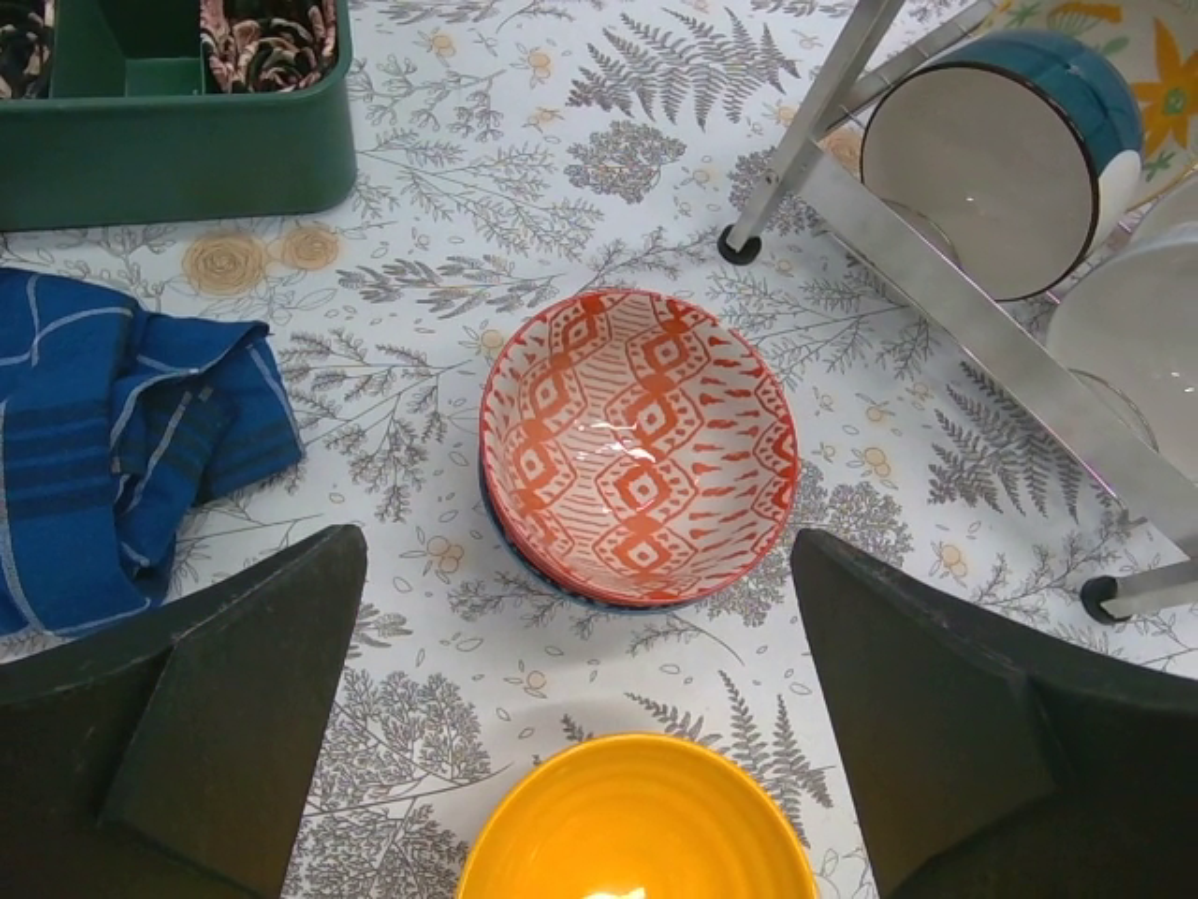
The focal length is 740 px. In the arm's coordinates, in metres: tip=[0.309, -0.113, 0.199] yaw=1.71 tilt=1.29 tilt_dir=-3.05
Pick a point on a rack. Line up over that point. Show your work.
Rack: pixel (1154, 491)
Where the gripper would land: (510, 665)
Offset right in the image ≈ 0.269 m
Offset up in the image ≈ 0.071 m
Image right, in the arm's axes = (cos(yaw), sin(yaw)) = (cos(1.71), sin(1.71)) = (-0.139, 0.990)
Image up, in the arm's axes = (-sin(yaw), cos(yaw)) = (-0.990, -0.139)
Move = offset right × image right + offset up × image up = 0.269 × (-0.139, 0.990) + 0.071 × (-0.990, -0.139) = (-0.108, 0.256) m
Goal = tip + move = (0.309, -0.113) + (-0.108, 0.256) = (0.201, 0.143) m
Length of the move = √((-0.108)² + 0.256²) = 0.278 m
Lined up to begin with (within 0.02 m)? 0.278 ≥ 0.02, so no
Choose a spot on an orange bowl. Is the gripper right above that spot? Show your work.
Orange bowl: pixel (629, 815)
Where the gripper would land: (510, 665)
Offset right in the image ≈ 0.047 m
Offset up in the image ≈ -0.057 m
Image right, in the arm's axes = (cos(yaw), sin(yaw)) = (cos(1.71), sin(1.71)) = (-0.139, 0.990)
Image up, in the arm's axes = (-sin(yaw), cos(yaw)) = (-0.990, -0.139)
Move = offset right × image right + offset up × image up = 0.047 × (-0.139, 0.990) + (-0.057) × (-0.990, -0.139) = (0.050, 0.054) m
Goal = tip + move = (0.309, -0.113) + (0.050, 0.054) = (0.359, -0.059) m
Length of the move = √(0.050² + 0.054²) = 0.074 m
Lined up (within 0.02 m)? 0.074 ≥ 0.02, so no
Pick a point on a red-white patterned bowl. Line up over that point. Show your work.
Red-white patterned bowl: pixel (642, 441)
Where the gripper would land: (510, 665)
Offset right in the image ≈ 0.047 m
Offset up in the image ≈ 0.086 m
Image right, in the arm's axes = (cos(yaw), sin(yaw)) = (cos(1.71), sin(1.71)) = (-0.139, 0.990)
Image up, in the arm's axes = (-sin(yaw), cos(yaw)) = (-0.990, -0.139)
Move = offset right × image right + offset up × image up = 0.047 × (-0.139, 0.990) + 0.086 × (-0.990, -0.139) = (-0.092, 0.035) m
Goal = tip + move = (0.309, -0.113) + (-0.092, 0.035) = (0.217, -0.078) m
Length of the move = √((-0.092)² + 0.035²) = 0.098 m
Lined up to begin with (within 0.02 m)? 0.098 ≥ 0.02, so no
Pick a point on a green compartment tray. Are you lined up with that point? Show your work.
Green compartment tray: pixel (135, 139)
Where the gripper would land: (510, 665)
Offset right in the image ≈ -0.172 m
Offset up in the image ≈ 0.198 m
Image right, in the arm's axes = (cos(yaw), sin(yaw)) = (cos(1.71), sin(1.71)) = (-0.139, 0.990)
Image up, in the arm's axes = (-sin(yaw), cos(yaw)) = (-0.990, -0.139)
Move = offset right × image right + offset up × image up = -0.172 × (-0.139, 0.990) + 0.198 × (-0.990, -0.139) = (-0.172, -0.198) m
Goal = tip + move = (0.309, -0.113) + (-0.172, -0.198) = (0.137, -0.311) m
Length of the move = √((-0.172)² + (-0.198)²) = 0.262 m
Lined up (within 0.02 m)? 0.262 ≥ 0.02, so no
